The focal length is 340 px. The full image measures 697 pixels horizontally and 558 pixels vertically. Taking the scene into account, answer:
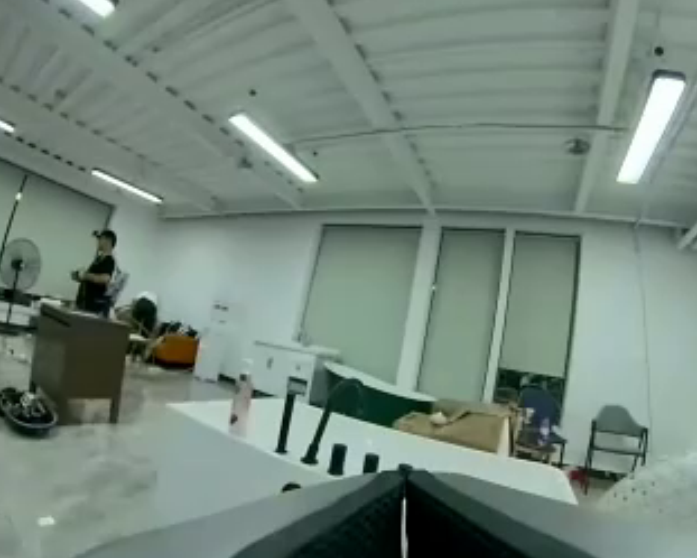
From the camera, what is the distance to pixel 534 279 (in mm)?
3474

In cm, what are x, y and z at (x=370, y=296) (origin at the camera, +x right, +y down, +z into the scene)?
(28.4, 23.0, 433.8)

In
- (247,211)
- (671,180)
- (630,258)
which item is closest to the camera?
(671,180)

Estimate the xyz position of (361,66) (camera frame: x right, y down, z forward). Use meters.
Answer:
(0.063, -1.566, 2.291)

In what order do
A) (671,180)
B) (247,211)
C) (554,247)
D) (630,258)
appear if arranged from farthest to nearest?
1. (247,211)
2. (554,247)
3. (630,258)
4. (671,180)

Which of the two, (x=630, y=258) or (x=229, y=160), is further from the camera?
(x=229, y=160)

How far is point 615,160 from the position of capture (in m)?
2.384

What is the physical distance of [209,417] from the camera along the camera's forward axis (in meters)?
1.190

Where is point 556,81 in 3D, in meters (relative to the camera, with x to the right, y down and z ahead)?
(1.406, -1.421, 1.930)

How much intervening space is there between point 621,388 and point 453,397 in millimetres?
1819

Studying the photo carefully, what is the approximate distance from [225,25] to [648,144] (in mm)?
3071

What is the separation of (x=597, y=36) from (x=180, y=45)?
2.985m

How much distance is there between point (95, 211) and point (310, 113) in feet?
14.871

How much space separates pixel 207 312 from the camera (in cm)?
540.3

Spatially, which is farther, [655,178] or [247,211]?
[247,211]

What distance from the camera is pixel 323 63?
240.3cm

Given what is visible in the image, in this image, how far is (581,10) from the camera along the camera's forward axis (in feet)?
4.466

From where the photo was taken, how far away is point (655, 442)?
2.275 m

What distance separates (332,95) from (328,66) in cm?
33.1

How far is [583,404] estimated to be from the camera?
2775 millimetres

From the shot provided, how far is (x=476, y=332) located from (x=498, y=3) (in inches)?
123.11

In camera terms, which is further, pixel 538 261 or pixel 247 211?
pixel 247 211

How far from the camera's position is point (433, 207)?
3.953 meters
